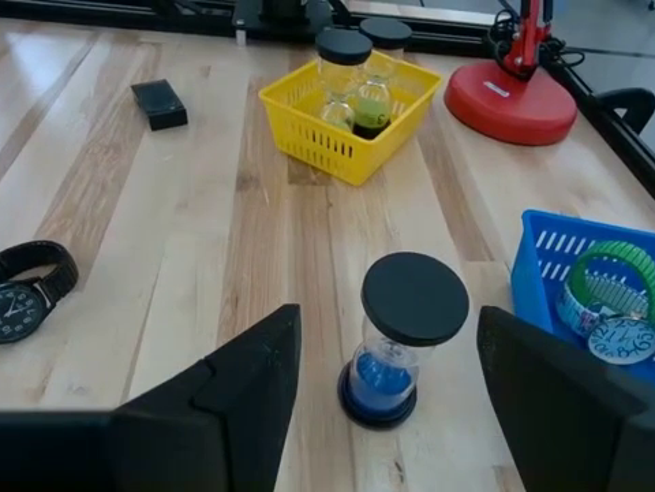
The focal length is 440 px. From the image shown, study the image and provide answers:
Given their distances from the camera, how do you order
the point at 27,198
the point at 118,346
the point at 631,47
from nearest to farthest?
the point at 118,346
the point at 27,198
the point at 631,47

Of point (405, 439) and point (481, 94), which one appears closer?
point (405, 439)

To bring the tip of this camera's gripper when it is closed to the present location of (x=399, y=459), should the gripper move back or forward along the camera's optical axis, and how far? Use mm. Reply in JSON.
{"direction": "forward", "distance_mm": 126}

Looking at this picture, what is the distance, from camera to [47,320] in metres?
0.274

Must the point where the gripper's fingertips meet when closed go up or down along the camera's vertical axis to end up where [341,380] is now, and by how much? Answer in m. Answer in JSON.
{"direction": "down", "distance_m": 0.059}

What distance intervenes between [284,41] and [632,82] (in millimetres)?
3036

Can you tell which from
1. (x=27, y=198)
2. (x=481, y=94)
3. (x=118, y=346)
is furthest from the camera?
(x=481, y=94)

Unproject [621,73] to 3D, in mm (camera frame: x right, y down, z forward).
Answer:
(1931, -1134, 2803)

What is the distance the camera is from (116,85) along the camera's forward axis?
466 mm

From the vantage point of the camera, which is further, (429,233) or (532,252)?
(429,233)

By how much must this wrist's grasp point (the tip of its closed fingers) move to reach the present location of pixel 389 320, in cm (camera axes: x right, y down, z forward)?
(0.9, 1.0, 6.8)

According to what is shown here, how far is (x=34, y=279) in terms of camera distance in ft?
0.855

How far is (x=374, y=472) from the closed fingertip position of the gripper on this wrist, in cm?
15.6

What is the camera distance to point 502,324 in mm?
91

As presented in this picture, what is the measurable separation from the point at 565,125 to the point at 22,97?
546 millimetres

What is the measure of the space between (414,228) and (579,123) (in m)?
0.299

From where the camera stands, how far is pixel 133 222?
0.335 meters

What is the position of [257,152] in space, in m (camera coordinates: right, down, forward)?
(-0.063, -0.085, 0.408)

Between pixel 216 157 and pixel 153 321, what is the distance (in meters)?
0.172

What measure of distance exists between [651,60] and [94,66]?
371.7cm

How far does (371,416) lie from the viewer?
24.1cm

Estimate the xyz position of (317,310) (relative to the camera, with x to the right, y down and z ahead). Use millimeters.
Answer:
(-6, 43, 296)

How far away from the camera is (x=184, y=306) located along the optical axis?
289mm

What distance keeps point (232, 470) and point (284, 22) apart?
0.592 meters

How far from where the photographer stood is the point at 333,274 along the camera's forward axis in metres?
0.318

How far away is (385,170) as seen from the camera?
0.409 metres

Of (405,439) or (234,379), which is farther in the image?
(405,439)
